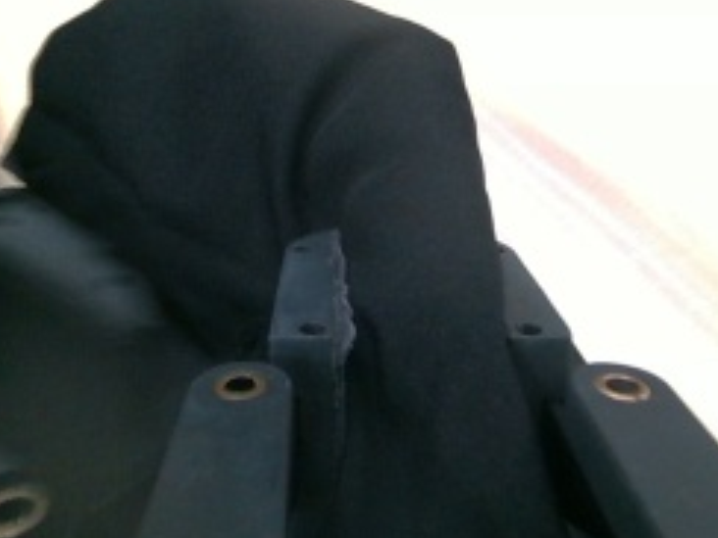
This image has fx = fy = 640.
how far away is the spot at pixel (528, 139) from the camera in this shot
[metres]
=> 0.217 m
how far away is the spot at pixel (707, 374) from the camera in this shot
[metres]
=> 0.169 m
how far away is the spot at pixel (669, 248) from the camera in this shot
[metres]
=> 0.187 m
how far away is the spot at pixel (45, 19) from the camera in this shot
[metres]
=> 0.320 m
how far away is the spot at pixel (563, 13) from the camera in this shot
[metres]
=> 0.242 m
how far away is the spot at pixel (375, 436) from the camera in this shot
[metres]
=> 0.085 m
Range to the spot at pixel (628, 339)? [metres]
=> 0.178 m
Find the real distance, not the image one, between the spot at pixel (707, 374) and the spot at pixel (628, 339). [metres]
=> 0.021 m
